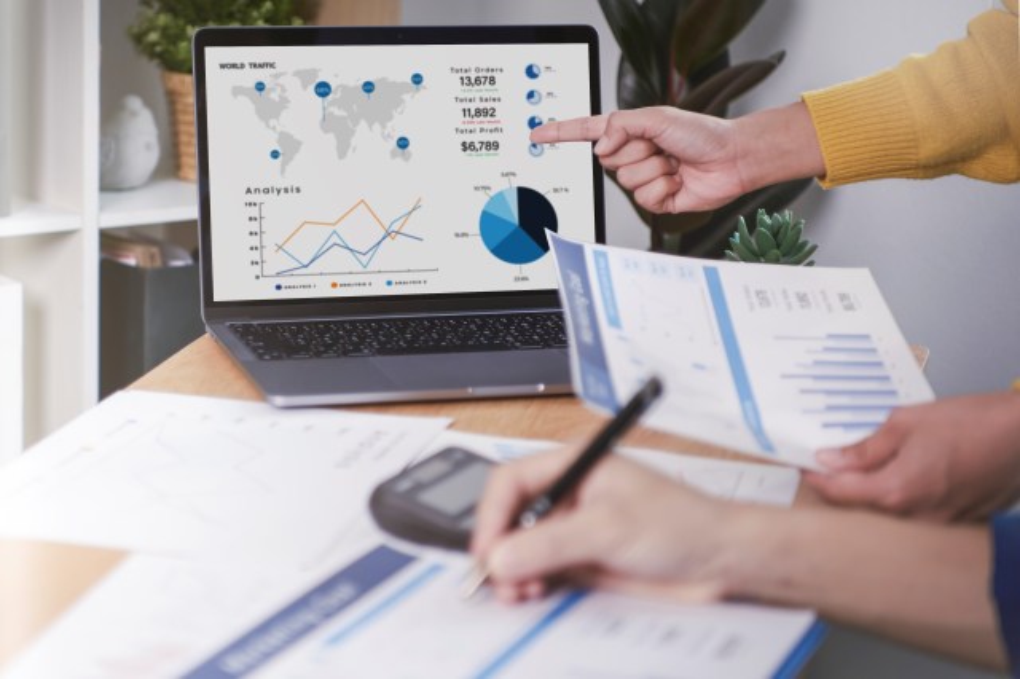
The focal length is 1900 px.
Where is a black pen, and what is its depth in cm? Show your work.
Position in the image: (580, 466)
Edges: (464, 596), (660, 381)
Span in the image = sqrt((660 - 464)**2 + (596 - 381)**2) = 291 px
Actual span ~ 14.4 cm
Depth = focal length * actual span / span in the image = 1900 * 14.4 / 291 = 94.0 cm
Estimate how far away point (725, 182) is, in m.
1.395
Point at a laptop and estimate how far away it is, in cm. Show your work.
Position in the image: (391, 208)
Edges: (200, 249), (595, 163)
Span in the image = sqrt((595 - 200)**2 + (249 - 163)**2) = 404 px
Actual span ~ 30.0 cm
Depth = focal length * actual span / span in the image = 1900 * 30.0 / 404 = 141.1 cm
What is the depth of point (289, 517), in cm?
103.6
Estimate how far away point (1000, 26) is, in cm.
142.2
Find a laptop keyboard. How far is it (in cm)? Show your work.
Position in the image: (402, 335)
Edges: (236, 335), (564, 329)
Span in the image = sqrt((564 - 236)**2 + (335 - 329)**2) = 328 px
Actual span ~ 23.3 cm
Depth = focal length * actual span / span in the image = 1900 * 23.3 / 328 = 135.0 cm
